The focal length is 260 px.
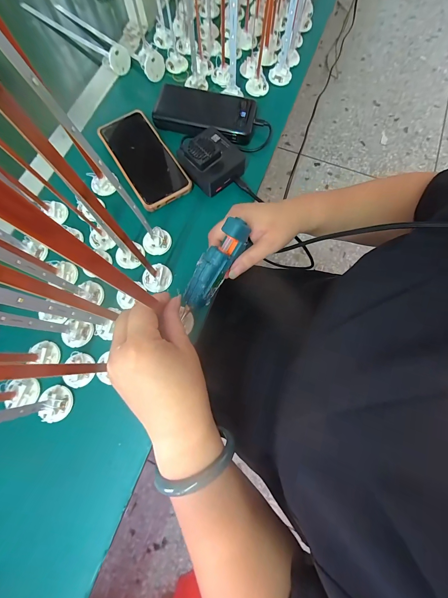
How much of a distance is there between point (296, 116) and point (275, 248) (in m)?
1.324

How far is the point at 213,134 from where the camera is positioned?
0.372 metres

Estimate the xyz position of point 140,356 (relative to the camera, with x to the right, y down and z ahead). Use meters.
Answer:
(-0.062, 0.042, 0.197)

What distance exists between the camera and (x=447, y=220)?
0.664 feet

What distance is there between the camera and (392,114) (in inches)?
50.76

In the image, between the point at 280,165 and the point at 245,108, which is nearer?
the point at 245,108

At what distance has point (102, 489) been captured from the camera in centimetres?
41.8

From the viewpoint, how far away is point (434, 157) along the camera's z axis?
4.015ft

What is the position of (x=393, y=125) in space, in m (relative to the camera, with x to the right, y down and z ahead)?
(0.861, -0.888, 1.277)

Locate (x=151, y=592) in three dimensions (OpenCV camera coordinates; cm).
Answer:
(-22.6, 91.8, 87.5)

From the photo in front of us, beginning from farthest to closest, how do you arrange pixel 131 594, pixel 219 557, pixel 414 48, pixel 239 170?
pixel 414 48, pixel 131 594, pixel 239 170, pixel 219 557

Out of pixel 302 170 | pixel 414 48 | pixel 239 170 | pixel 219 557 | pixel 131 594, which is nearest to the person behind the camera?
pixel 219 557

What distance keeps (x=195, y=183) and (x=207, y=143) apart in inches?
2.23

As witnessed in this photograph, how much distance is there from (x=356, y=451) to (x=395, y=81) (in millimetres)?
1888

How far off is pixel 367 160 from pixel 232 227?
1.331 metres

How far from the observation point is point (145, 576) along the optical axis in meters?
0.892

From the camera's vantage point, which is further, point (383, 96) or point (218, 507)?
point (383, 96)

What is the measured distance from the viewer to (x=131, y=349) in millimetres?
198

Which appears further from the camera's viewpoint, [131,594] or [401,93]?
[401,93]

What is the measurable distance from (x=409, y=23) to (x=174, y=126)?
1.992 m

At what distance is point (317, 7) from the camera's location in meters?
0.475

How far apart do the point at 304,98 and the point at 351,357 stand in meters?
1.629

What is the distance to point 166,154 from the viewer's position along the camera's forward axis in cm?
38.5
